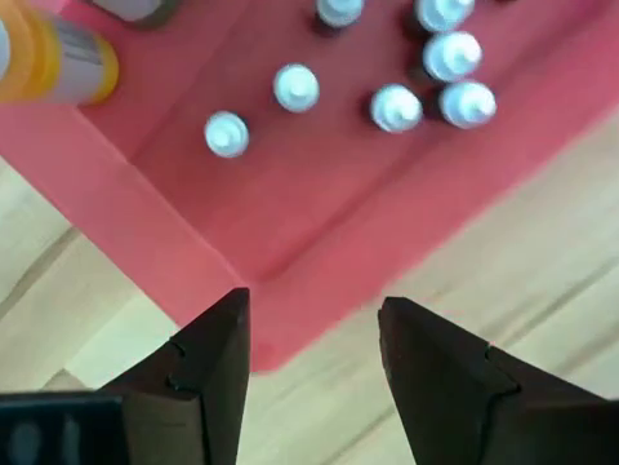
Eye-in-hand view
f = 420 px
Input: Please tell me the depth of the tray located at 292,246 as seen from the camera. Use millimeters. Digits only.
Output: 227
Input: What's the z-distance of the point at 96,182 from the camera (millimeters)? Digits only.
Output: 176
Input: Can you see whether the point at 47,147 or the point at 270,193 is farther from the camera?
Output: point at 270,193
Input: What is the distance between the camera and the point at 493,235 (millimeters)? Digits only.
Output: 234
